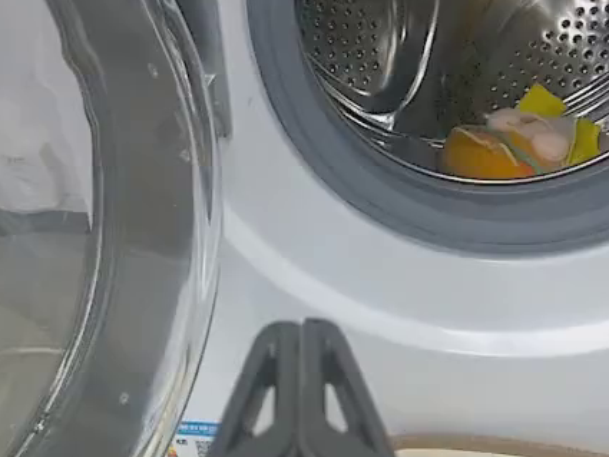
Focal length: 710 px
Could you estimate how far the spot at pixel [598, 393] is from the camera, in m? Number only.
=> 0.533
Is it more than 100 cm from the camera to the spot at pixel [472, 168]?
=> no
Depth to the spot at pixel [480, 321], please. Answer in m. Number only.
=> 0.533
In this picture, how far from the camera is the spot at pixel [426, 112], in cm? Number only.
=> 86.6
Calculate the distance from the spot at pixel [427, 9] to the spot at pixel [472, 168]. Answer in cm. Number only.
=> 21.6
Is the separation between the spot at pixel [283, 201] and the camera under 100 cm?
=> yes
